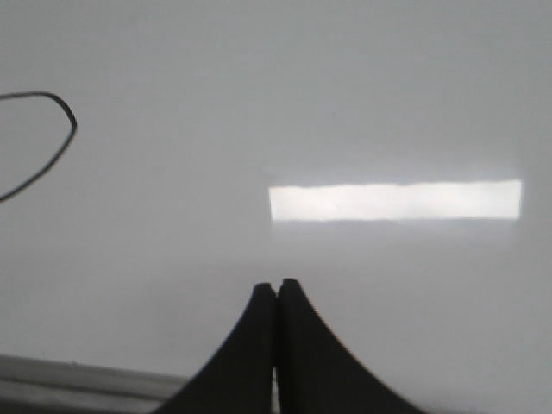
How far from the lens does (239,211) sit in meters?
0.224

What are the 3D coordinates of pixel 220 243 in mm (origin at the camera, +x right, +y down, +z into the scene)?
(-31, 24, 218)

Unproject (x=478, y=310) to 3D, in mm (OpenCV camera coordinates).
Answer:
(89, 50, 190)

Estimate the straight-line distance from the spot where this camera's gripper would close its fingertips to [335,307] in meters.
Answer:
0.089

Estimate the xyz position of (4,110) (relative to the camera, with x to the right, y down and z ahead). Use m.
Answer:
(-0.178, -0.056, 0.275)

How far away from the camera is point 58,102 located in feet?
0.897

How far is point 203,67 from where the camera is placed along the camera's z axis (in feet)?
0.893

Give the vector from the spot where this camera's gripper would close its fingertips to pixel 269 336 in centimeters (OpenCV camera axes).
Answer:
(-0.3, -0.4, -3.2)

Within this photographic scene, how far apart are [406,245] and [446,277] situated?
0.023 metres

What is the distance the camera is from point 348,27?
10.65 inches

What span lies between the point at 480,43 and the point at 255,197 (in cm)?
16.0

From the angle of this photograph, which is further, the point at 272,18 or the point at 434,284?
the point at 272,18

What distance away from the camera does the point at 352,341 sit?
19.3 cm

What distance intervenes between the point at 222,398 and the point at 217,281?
14.8 centimetres

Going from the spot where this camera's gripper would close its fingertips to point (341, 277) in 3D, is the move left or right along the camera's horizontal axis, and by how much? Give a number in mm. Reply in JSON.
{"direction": "right", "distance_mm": 29}

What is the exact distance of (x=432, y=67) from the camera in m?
0.247

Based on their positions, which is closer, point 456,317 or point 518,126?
point 456,317

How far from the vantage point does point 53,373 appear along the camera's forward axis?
0.682 ft

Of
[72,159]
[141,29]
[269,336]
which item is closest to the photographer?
[269,336]

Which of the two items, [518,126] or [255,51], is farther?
[255,51]

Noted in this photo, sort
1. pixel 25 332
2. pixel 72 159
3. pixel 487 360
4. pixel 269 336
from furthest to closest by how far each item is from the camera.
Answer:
pixel 72 159, pixel 25 332, pixel 487 360, pixel 269 336

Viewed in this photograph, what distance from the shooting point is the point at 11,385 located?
0.223 meters

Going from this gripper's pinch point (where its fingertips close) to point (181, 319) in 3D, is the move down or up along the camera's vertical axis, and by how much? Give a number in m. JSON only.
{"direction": "down", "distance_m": 0.027}

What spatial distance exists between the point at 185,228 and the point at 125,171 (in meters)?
0.054

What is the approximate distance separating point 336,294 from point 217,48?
0.177 metres

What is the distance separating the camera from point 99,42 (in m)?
0.294

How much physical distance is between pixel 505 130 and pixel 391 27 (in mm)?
95
